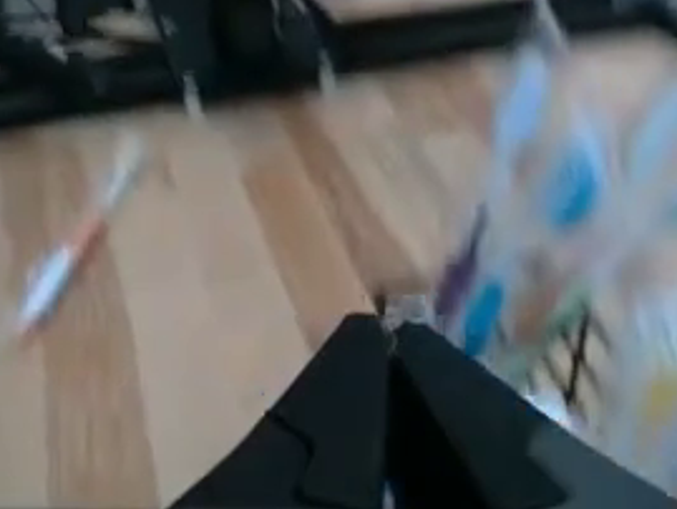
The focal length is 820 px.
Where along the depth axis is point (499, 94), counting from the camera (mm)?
~639 mm.
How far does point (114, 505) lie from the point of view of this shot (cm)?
~35.7 cm.
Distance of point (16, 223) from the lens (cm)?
~51.1 cm.
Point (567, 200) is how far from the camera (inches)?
~9.6 in.
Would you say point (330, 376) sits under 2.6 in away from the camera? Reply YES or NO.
NO.
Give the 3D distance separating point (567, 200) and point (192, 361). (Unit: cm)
~24.0 cm.
